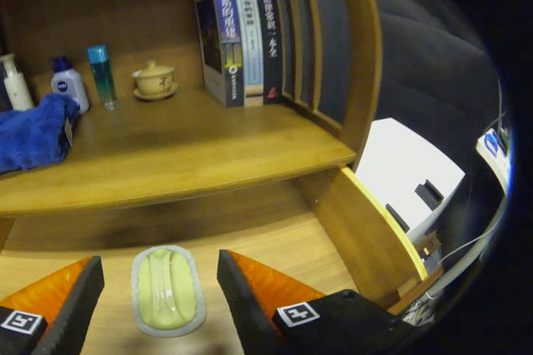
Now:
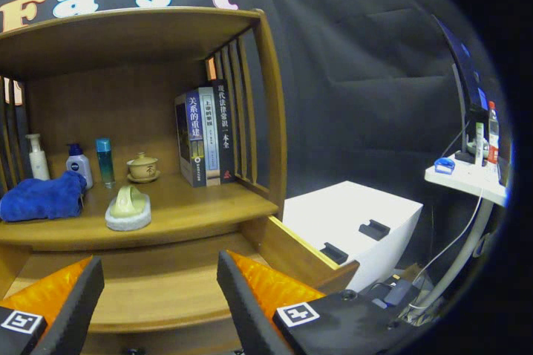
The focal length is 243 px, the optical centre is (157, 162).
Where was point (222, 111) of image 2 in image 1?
[267, 10]
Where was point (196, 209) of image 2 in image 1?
[234, 147]
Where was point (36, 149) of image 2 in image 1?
[12, 73]
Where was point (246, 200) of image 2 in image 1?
[307, 137]
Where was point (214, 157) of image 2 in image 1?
[257, 67]
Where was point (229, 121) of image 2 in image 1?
[276, 23]
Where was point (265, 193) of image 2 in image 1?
[335, 129]
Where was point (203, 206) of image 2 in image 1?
[244, 142]
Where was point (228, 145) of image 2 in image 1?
[275, 53]
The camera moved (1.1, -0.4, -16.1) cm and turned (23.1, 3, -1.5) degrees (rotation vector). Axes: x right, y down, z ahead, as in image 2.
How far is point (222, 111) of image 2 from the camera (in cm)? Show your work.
Same point in image 1: (267, 10)
Lens distortion: too large to triangulate
Depth by eye ≈ 52.0 cm
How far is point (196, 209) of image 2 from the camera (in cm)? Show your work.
Same point in image 1: (234, 147)
Lens distortion: too large to triangulate
Depth by eye ≈ 42.4 cm
